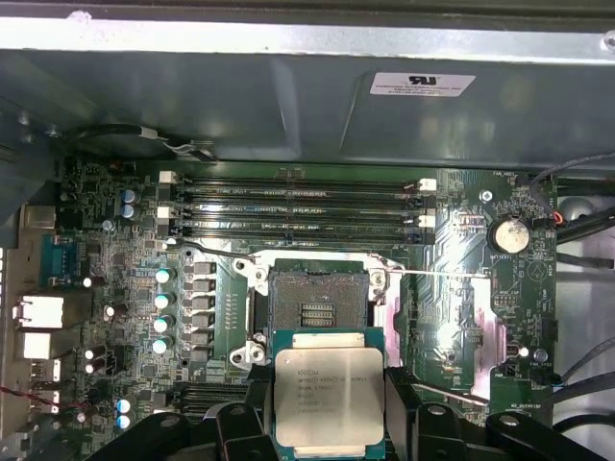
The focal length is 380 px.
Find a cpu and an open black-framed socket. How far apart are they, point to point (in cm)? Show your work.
Cpu: pixel (329, 392), depth ≈ 14.4 cm
Open black-framed socket: pixel (315, 304), depth ≈ 22.8 cm
Offset across the image ≈ 1.8 cm
Depth offset = 22.8 - 14.4 = 8.4 cm
Straight-line distance = √(offset across the image² + depth offset²) = √(1.8² + 8.4²) = 8.6 cm
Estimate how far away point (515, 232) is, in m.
0.226
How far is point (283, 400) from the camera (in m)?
0.144
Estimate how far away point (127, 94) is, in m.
0.145
